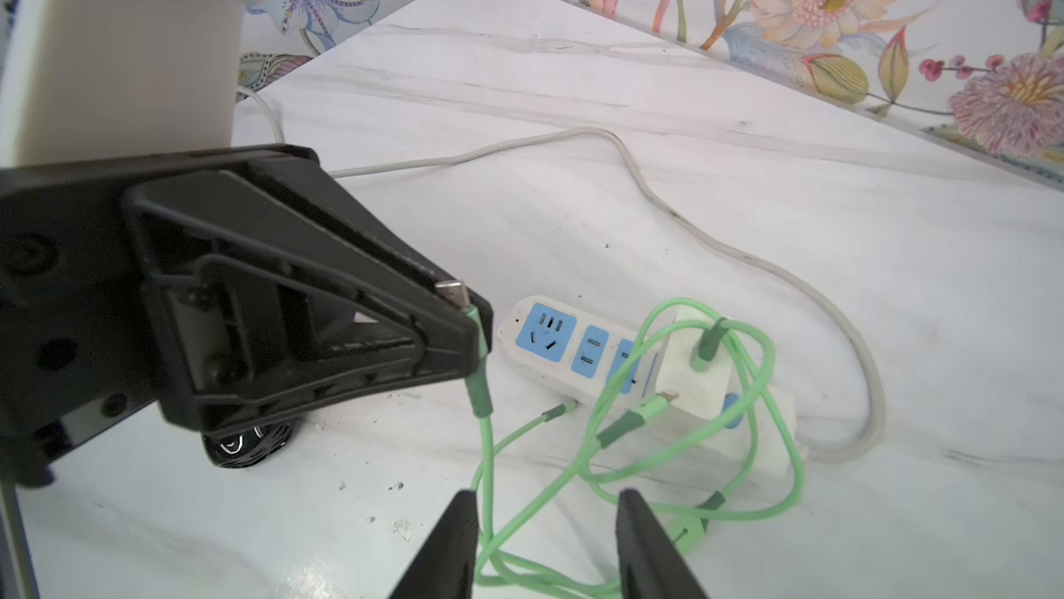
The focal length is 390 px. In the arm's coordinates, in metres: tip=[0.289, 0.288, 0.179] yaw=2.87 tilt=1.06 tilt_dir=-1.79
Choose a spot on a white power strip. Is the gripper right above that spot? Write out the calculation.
White power strip: at (565, 347)
Going straight down, the gripper lands at: (571, 553)
Error right in the image: about 0.000 m
Error up in the image: about 0.109 m
Image right, in the arm's axes = (cos(yaw), sin(yaw)) = (cos(2.87), sin(2.87)) = (-0.963, 0.268)
Image up, in the arm's axes = (-sin(yaw), cos(yaw)) = (-0.268, -0.963)
Move = error right * image right + error up * image up = 0.000 * (-0.963, 0.268) + 0.109 * (-0.268, -0.963) = (-0.029, -0.105) m
Goal = tip + move = (0.289, 0.288) + (-0.029, -0.105) = (0.260, 0.183) m
Distance to move = sqrt((-0.029)^2 + (-0.105)^2) = 0.109 m
Lined up (within 0.02 m)? 0.109 >= 0.02, so no
